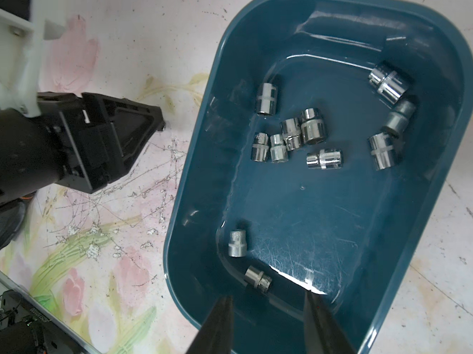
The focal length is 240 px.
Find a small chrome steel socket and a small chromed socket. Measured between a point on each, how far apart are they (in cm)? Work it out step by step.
Small chrome steel socket: pixel (313, 127), depth ≈ 20.3 cm
Small chromed socket: pixel (260, 147), depth ≈ 22.3 cm
Difference in the image plane ≈ 4.7 cm
Depth difference = 22.3 - 20.3 = 2.0 cm
Total distance = √(difference in the image plane² + depth difference²) = √(4.7² + 2.0²) = 5.1 cm
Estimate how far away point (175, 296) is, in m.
0.198
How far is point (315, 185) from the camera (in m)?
0.219
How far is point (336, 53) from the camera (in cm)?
20.4
